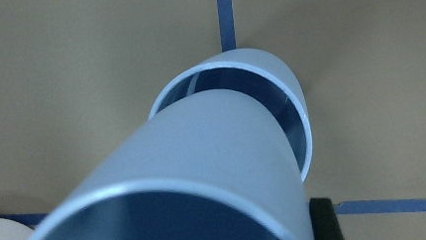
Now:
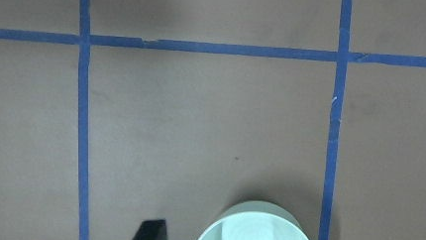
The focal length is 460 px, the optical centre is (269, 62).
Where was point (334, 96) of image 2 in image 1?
out of view
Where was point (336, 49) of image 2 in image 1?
out of view
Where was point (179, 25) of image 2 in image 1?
[370, 182]
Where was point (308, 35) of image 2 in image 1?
out of view
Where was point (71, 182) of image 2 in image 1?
out of view
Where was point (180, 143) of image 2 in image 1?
out of view
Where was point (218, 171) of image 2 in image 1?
out of view
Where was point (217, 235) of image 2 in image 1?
out of view
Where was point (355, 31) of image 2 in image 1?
out of view
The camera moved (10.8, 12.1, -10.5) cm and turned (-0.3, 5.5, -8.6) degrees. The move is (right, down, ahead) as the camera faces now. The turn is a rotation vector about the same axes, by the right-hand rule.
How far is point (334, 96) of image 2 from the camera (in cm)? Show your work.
Same point in image 1: out of view, so can't triangulate
Estimated depth ≈ 43.1 cm
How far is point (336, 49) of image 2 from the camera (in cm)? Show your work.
Same point in image 1: out of view, so can't triangulate
Estimated depth ≈ 42.3 cm
